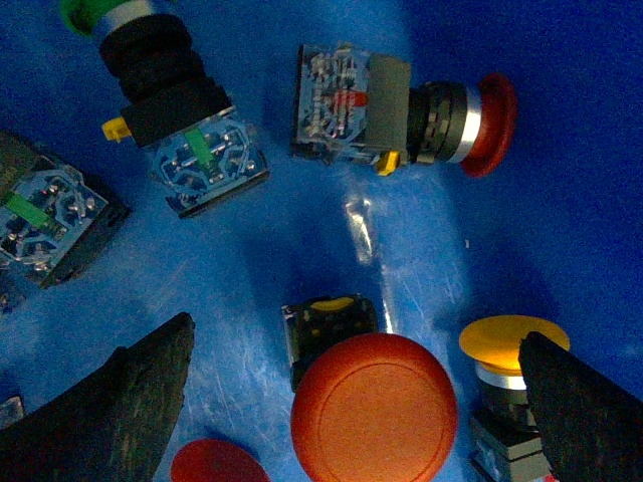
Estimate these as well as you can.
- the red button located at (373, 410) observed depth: 8.6 cm
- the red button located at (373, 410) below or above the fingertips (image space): below
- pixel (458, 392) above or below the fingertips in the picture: below
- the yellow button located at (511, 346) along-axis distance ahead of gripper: 2.7 cm
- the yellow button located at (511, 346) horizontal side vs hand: right
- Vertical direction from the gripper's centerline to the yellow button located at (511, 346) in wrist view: down
